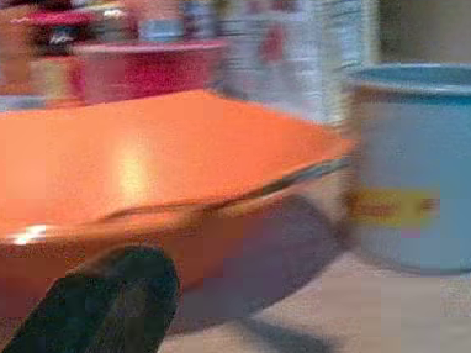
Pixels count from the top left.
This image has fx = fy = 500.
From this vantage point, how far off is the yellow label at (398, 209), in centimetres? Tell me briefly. The yellow label at (398, 209) appears at a camera distance of 20.7 centimetres.
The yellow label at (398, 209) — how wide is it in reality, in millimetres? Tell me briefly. The yellow label at (398, 209) measures 17 millimetres across.
